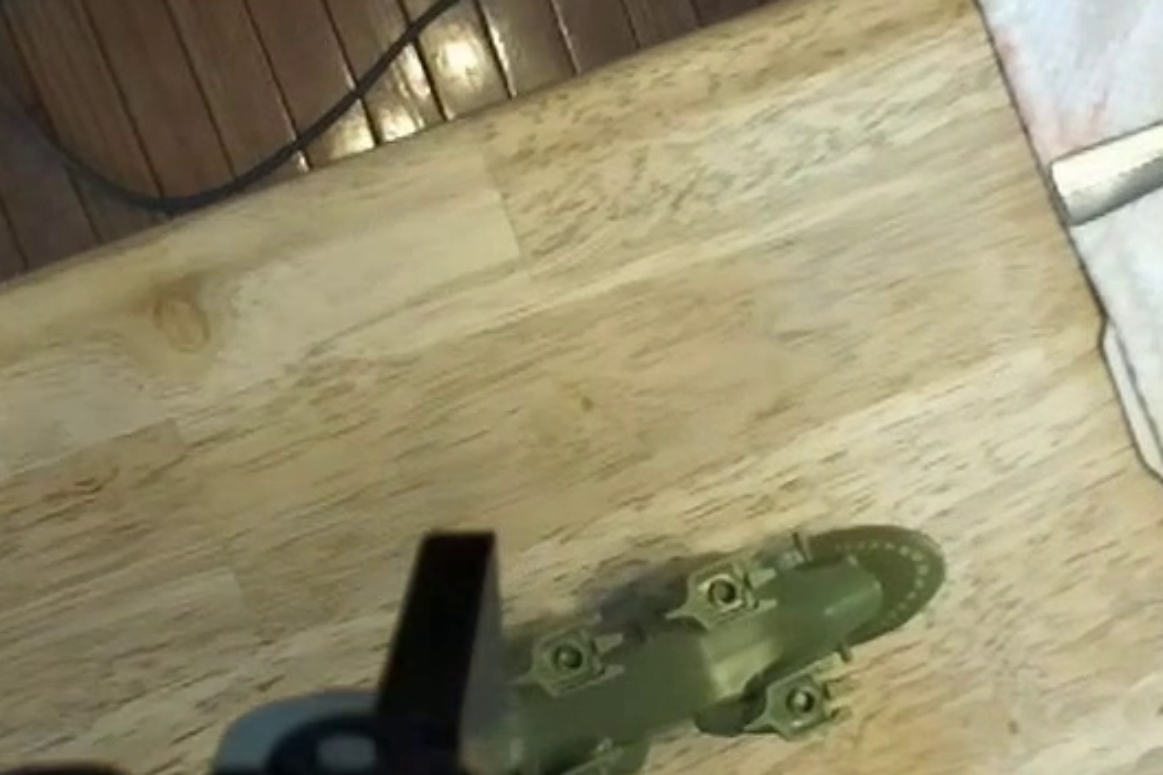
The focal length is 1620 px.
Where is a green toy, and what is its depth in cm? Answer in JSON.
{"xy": [718, 656], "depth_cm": 38.3}
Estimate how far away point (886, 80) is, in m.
0.44
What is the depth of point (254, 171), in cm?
132.2
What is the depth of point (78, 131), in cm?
131.8
